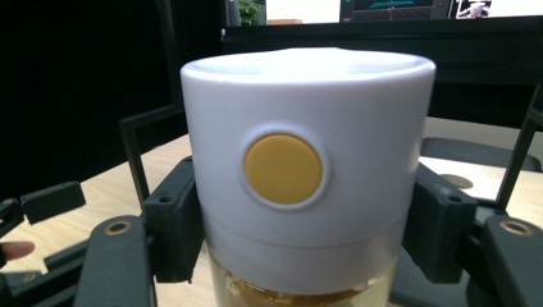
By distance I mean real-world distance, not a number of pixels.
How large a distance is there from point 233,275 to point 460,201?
0.06 m

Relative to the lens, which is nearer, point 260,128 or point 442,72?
point 260,128

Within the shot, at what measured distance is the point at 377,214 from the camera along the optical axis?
66mm

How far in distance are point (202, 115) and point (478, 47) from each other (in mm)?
308

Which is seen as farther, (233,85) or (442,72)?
(442,72)

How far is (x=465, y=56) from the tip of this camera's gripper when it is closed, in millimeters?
262

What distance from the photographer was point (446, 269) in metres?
0.08

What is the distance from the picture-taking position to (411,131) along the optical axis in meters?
0.06

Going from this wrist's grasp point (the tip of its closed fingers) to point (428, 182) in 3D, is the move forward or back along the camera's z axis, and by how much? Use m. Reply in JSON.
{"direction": "back", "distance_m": 0.032}

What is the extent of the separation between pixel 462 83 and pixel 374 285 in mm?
284

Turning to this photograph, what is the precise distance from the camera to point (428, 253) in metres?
0.08

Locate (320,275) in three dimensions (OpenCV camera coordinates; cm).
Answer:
(1.2, 3.0, 6.9)

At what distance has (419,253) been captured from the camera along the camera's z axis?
8.2cm

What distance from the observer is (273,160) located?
5.8cm

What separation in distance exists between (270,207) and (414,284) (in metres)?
0.26

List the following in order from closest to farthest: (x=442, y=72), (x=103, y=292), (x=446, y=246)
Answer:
(x=103, y=292)
(x=446, y=246)
(x=442, y=72)

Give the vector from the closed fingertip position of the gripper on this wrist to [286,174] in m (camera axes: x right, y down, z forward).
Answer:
(-0.006, -0.002, -0.054)

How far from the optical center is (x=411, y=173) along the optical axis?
0.07 m

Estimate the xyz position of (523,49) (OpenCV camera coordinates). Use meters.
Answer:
(0.228, -0.094, 0.251)

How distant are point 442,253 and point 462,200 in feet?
0.05

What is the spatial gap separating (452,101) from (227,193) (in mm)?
976

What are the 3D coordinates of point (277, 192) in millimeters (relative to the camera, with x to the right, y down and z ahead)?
(1, 9, 61)

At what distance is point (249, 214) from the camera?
66 millimetres

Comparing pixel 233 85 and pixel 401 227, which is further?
pixel 401 227

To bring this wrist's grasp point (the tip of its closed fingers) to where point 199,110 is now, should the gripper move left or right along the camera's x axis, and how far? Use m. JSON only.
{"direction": "left", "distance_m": 0.026}

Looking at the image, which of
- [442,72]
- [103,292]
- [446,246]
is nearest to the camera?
[103,292]

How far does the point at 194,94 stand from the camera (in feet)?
0.21
